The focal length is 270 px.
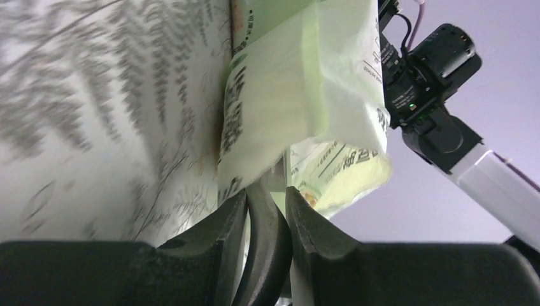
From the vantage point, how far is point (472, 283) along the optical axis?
30 millimetres

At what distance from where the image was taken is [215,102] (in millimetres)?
180

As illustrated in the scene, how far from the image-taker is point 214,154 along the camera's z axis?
7.30 inches

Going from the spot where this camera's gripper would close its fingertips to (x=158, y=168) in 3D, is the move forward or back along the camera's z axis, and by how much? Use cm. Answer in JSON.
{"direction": "back", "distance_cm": 3.3}

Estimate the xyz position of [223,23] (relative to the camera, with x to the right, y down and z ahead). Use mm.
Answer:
(-33, -91, 186)

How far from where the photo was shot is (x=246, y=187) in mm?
131

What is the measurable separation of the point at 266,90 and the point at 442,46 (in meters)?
0.290

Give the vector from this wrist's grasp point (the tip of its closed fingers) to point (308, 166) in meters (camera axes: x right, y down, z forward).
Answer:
(0.023, -0.013, 0.004)

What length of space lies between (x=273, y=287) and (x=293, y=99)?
0.276 ft

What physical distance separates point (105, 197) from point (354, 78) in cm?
12.2

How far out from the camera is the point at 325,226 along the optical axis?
3.50 inches

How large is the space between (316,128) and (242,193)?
45 millimetres

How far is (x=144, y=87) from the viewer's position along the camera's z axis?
0.103 meters

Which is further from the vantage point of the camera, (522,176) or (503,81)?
(503,81)

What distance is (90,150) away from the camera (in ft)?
0.260

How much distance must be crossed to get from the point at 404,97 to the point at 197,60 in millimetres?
280

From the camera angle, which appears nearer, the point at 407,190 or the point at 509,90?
the point at 509,90

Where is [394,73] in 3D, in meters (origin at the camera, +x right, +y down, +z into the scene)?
(0.151, -0.101, 0.334)

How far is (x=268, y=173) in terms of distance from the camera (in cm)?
14.3

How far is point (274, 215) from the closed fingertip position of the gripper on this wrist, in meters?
0.038

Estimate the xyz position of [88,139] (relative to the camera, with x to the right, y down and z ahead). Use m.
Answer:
(-0.053, -0.005, 0.078)

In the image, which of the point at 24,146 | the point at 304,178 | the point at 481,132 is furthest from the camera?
the point at 481,132

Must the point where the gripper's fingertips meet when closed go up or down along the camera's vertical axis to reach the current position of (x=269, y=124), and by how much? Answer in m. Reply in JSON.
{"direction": "up", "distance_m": 0.034}

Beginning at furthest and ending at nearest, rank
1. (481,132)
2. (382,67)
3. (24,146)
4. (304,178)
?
(481,132), (382,67), (304,178), (24,146)

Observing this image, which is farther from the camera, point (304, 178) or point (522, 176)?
point (522, 176)

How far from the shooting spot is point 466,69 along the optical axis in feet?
1.081

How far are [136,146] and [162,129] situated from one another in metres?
0.018
